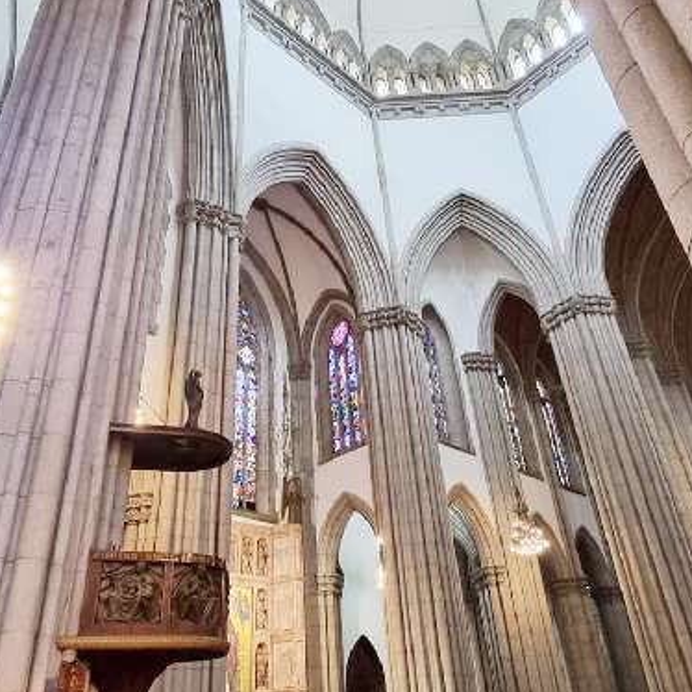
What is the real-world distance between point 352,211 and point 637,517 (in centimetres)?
874

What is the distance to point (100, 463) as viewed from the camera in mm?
4902

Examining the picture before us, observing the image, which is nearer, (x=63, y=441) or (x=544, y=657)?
(x=63, y=441)

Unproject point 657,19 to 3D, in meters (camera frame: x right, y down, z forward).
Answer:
(1.22, -1.29, 2.61)

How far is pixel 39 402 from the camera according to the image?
480 centimetres

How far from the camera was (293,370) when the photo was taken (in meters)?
18.1

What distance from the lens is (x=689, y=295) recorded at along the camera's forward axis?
19.1 m

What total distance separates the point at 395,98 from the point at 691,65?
16.3m

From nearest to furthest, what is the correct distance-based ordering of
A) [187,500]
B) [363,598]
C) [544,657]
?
[187,500] → [544,657] → [363,598]

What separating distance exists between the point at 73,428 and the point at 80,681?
1.71 metres

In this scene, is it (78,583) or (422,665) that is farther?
(422,665)

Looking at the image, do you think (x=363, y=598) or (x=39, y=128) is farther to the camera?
(x=363, y=598)

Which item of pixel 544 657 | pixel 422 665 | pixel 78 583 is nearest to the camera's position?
pixel 78 583

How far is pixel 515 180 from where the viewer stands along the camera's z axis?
662 inches

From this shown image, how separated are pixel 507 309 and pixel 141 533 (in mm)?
15111

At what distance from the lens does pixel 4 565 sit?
418 centimetres

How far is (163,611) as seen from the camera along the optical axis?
173 inches

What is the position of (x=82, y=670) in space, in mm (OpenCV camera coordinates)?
(-1565, 1922, 3927)

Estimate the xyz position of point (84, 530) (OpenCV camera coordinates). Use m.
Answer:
(-1.83, 1.28, 4.61)

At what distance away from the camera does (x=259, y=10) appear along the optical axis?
15.0 meters

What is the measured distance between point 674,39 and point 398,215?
1383cm

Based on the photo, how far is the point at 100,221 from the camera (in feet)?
18.6

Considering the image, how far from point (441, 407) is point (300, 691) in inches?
288
